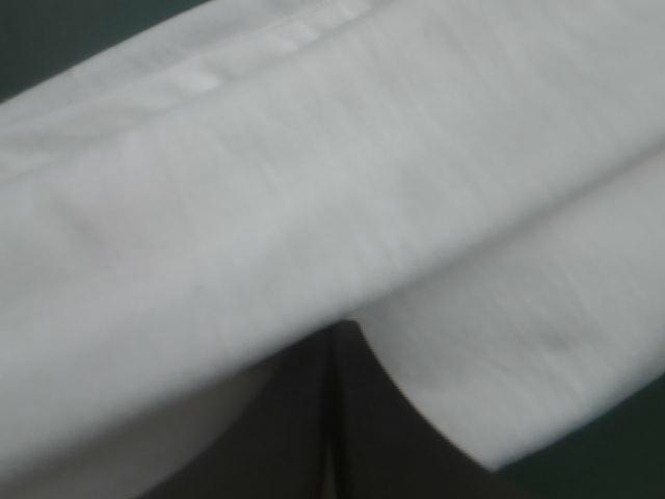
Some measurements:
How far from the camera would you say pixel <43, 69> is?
About 117mm from the camera.
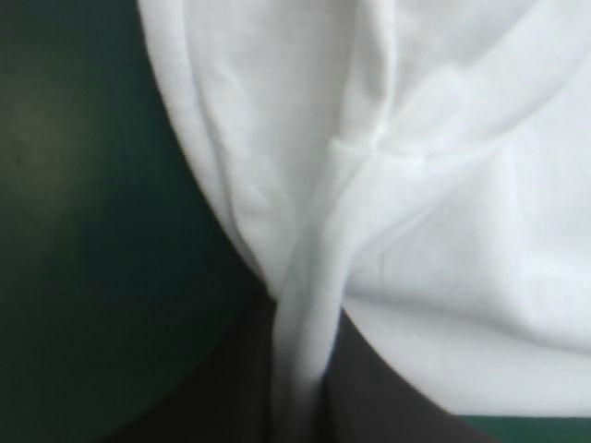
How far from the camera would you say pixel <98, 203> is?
About 109mm from the camera.
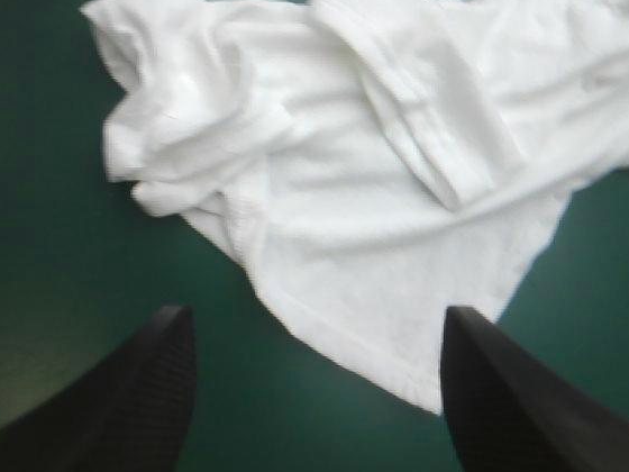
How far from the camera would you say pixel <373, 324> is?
About 326mm from the camera.
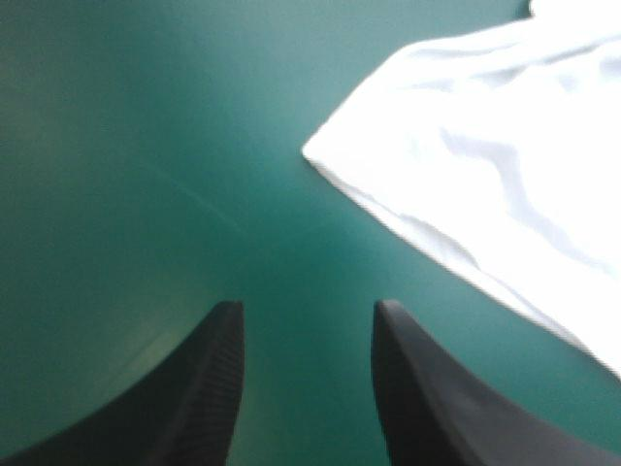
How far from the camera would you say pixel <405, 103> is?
About 240mm from the camera.
